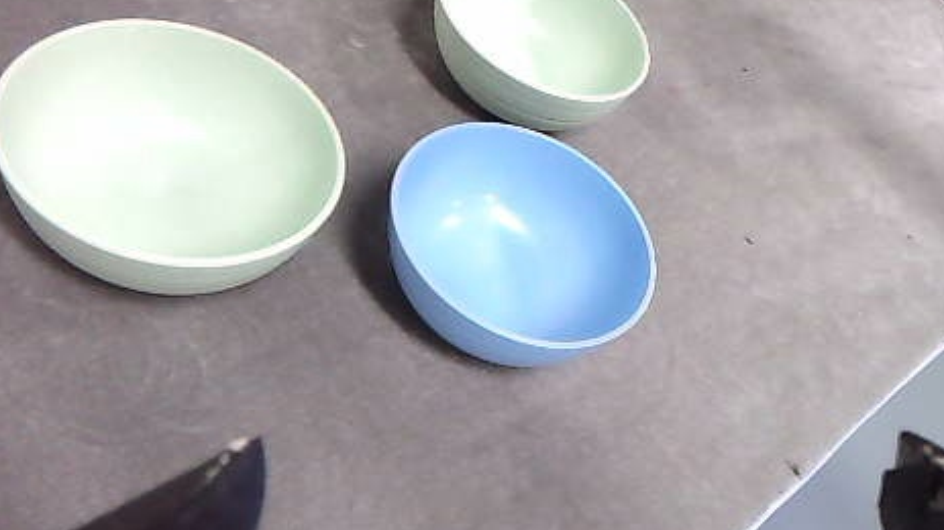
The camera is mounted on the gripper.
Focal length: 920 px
How much lateral travel brings the tool tip in line with the green bowl at (172, 162)?
A. left by 19.1 cm B. right by 19.1 cm

A. left by 19.1 cm

For the next grasp on the blue bowl at (520, 249), shift left or shift right?
A. right B. left

B. left

Tell me the distance from the viewpoint to the blue bowl at (520, 249).
A. 75.4 cm B. 49.9 cm C. 114.0 cm

B. 49.9 cm

